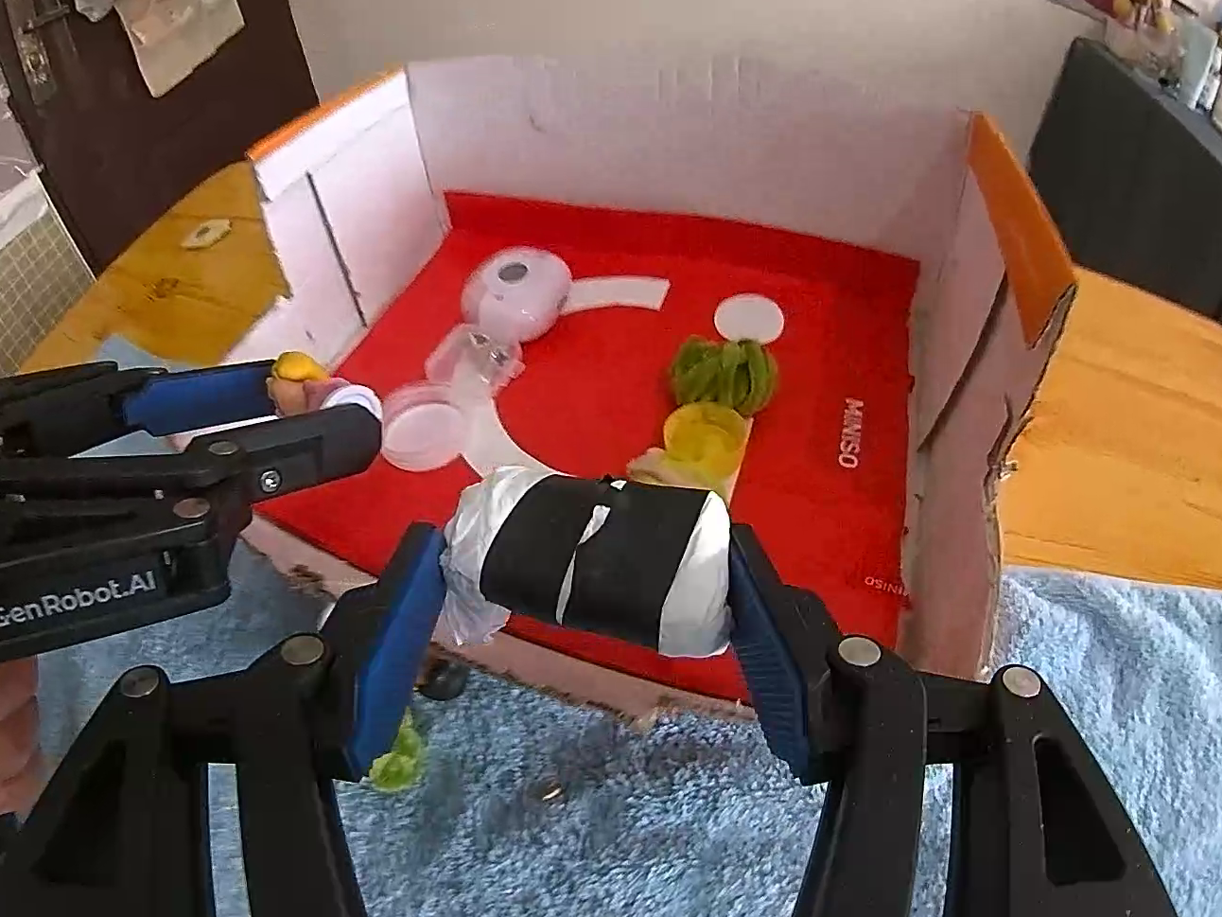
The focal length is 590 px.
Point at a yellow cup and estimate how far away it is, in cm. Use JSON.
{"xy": [704, 433], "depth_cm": 20.6}
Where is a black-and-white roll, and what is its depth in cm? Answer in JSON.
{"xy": [609, 557], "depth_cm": 10.5}
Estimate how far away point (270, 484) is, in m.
0.118
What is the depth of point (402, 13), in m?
1.166
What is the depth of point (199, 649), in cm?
17.6
